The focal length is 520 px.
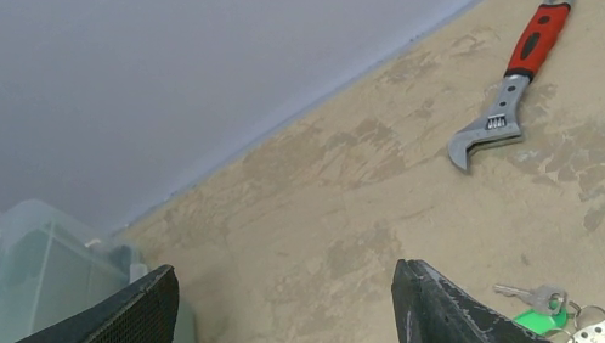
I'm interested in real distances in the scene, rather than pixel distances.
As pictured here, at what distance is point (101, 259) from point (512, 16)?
506 mm

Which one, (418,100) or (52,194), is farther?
(52,194)

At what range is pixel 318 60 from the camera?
67.2 centimetres

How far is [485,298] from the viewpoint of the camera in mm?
405

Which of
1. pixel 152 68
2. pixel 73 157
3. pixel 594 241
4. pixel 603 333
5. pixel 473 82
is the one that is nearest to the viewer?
pixel 603 333

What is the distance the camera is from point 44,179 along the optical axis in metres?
0.68

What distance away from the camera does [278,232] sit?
566 mm

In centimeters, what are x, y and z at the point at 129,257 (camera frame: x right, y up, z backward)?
(-15.6, -7.7, -47.5)

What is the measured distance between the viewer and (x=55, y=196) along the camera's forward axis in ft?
2.29

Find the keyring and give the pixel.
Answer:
(542, 320)

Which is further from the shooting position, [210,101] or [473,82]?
[210,101]

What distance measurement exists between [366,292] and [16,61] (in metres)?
0.45

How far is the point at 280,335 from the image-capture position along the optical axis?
48.2cm

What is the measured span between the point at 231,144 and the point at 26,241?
1.110 feet

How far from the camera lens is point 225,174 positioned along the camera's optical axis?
68.2 cm

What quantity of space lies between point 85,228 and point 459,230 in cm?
32.6

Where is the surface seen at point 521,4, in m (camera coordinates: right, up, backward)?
(0.255, 0.194, -0.599)

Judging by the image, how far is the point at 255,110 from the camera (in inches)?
27.26
